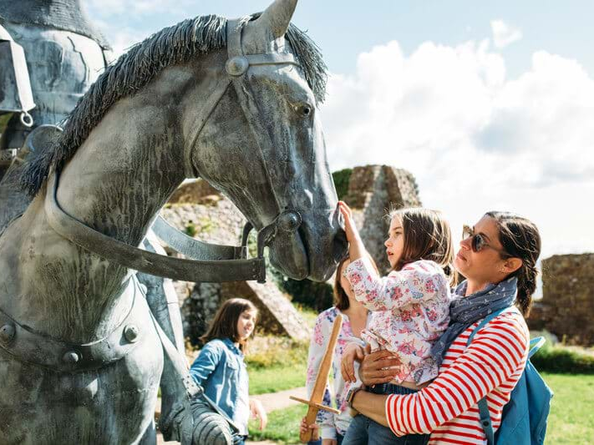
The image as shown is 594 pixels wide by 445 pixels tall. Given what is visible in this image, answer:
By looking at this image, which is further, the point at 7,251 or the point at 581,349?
the point at 581,349

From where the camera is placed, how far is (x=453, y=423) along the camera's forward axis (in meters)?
1.84

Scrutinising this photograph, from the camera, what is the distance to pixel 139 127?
1.59 meters

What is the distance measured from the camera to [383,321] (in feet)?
7.00

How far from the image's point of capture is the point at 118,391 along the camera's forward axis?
182 centimetres

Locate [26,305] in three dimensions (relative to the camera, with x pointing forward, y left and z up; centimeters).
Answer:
(172, 77, -24)

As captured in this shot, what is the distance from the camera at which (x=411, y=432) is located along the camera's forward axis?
178cm

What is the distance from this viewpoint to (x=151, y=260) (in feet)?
5.15

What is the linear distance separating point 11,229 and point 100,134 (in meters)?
0.49

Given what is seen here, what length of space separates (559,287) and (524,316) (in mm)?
17535

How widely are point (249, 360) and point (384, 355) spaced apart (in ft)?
26.9

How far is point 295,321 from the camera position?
36.6ft

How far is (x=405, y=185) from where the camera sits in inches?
830

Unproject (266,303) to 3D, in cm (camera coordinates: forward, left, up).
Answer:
(1100, 55, -148)

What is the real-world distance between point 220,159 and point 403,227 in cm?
106

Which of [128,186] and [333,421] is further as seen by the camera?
[333,421]

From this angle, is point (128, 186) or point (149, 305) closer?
point (128, 186)

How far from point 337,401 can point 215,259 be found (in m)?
1.93

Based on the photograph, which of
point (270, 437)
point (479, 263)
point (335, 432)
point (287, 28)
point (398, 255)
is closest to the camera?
point (287, 28)

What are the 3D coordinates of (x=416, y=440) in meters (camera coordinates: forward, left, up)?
(2.01, -0.40, -0.73)

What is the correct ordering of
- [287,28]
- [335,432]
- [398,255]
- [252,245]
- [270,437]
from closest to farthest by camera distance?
[287,28] < [398,255] < [335,432] < [270,437] < [252,245]

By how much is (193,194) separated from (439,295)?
16.0 m

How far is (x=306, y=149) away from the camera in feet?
4.99
